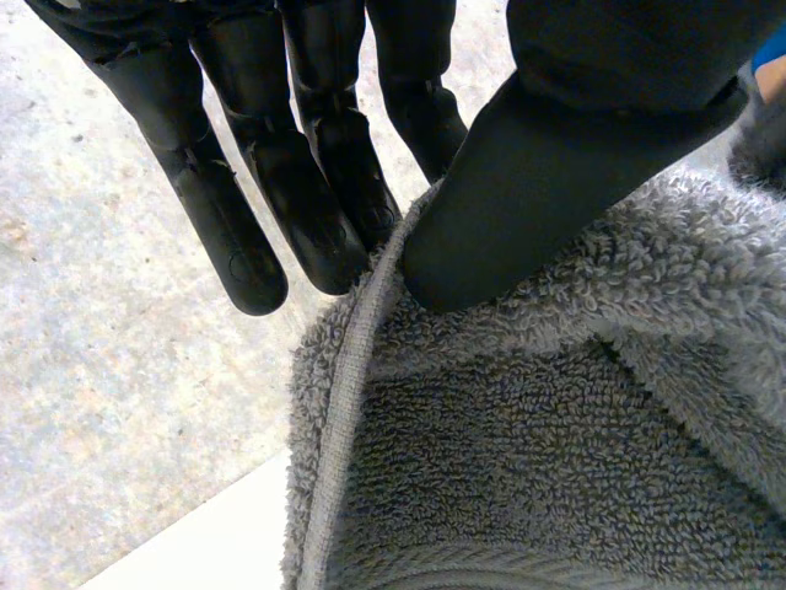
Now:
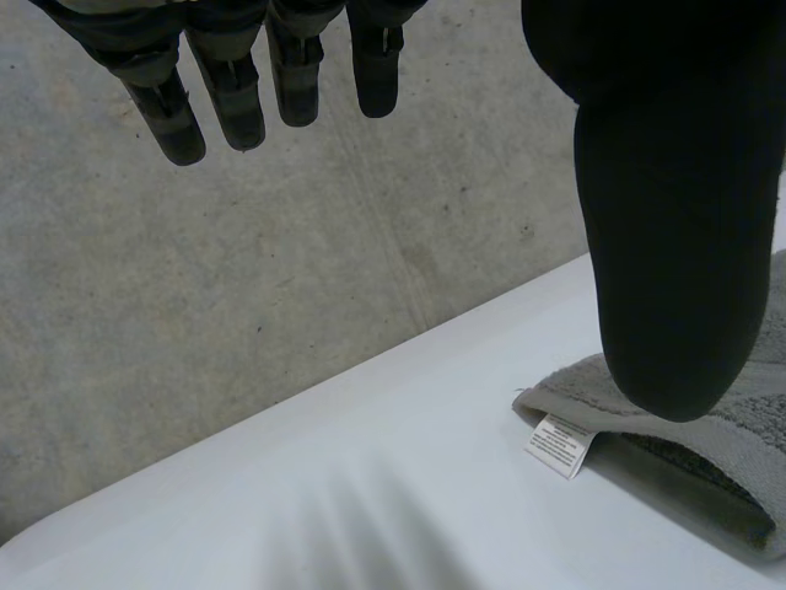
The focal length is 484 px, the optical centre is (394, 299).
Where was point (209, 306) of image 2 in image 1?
[125, 417]
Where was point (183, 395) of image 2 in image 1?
[106, 511]
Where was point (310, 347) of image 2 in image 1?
[234, 441]
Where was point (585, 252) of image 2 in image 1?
hidden
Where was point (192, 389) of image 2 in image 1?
[114, 503]
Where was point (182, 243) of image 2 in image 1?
[91, 359]
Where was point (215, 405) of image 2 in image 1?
[141, 515]
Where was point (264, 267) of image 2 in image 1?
[179, 370]
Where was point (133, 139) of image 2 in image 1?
[29, 263]
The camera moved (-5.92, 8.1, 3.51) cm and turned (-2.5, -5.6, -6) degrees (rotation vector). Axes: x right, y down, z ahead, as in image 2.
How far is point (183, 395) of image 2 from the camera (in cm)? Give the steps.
Match in image 1: (106, 511)
Lens distortion: small
Corrected for the turn = (106, 511) rotated by (2.5, 5.6, 6) degrees = (153, 450)
Shift in y = 450 - 395 = 55 px
Pixels from centre = 450 - 299 = 151 px
Depth = (focal length * move down - pixels from centre * move ahead) / shift = (484 * 8.1 - 151 * 3.51) / 55 = (3920.4 - 530.01) / 55 = 3390.39 / 55 = 61.6 cm
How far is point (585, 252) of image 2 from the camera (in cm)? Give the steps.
Match in image 1: hidden, so can't triangulate
Depth by eye ≈ 78.1 cm
